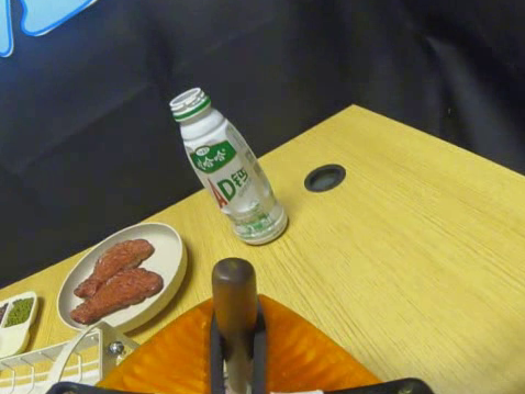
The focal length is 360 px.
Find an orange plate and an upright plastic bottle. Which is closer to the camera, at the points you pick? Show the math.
Orange plate: at (294, 358), depth ≈ 9.3 cm
Upright plastic bottle: at (235, 171), depth ≈ 34.1 cm
Comparison: 9.3 < 34.1
Closer to the camera: orange plate
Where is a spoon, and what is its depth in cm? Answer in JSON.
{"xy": [235, 296], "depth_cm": 10.1}
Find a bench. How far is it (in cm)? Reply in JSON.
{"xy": [459, 286], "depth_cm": 21.8}
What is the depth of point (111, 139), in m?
0.565
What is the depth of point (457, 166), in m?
0.346
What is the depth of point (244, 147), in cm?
35.1
